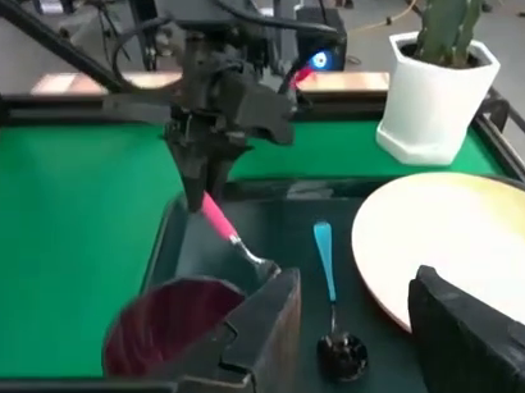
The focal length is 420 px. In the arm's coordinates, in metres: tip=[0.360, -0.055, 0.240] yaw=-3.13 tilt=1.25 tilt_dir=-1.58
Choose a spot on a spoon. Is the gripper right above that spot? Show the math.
Spoon: at (342, 350)
Going straight down, the gripper lands: below the picture
Error right in the picture ~ 0.013 m
Error up in the picture ~ 0.129 m
Picture right, in the arm's axes = (cos(yaw), sin(yaw)) = (cos(-3.13), sin(-3.13)) = (-1.000, -0.012)
Picture up, in the arm's axes = (-sin(yaw), cos(yaw)) = (0.012, -1.000)
Move = error right * picture right + error up * picture up = 0.013 * (-1.000, -0.012) + 0.129 * (0.012, -1.000) = (-0.011, -0.129) m
Target = tip + move = (0.360, -0.055) + (-0.011, -0.129) = (0.349, -0.184) m
Length of the move = sqrt((-0.011)**2 + (-0.129)**2) = 0.129 m
Lined up (within 0.02 m)? 0.129 >= 0.02, so no
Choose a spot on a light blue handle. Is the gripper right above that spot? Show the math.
Light blue handle: at (322, 229)
Going straight down, the gripper lands: below the picture
Error right in the picture ~ -0.004 m
Error up in the picture ~ 0.283 m
Picture right, in the arm's axes = (cos(yaw), sin(yaw)) = (cos(-3.13), sin(-3.13)) = (-1.000, -0.012)
Picture up, in the arm's axes = (-sin(yaw), cos(yaw)) = (0.012, -1.000)
Move = error right * picture right + error up * picture up = -0.004 * (-1.000, -0.012) + 0.283 * (0.012, -1.000) = (0.007, -0.283) m
Target = tip + move = (0.360, -0.055) + (0.007, -0.283) = (0.367, -0.338) m
Length of the move = sqrt(0.007**2 + (-0.283)**2) = 0.283 m
Lined up (within 0.02 m)? 0.283 >= 0.02, so no
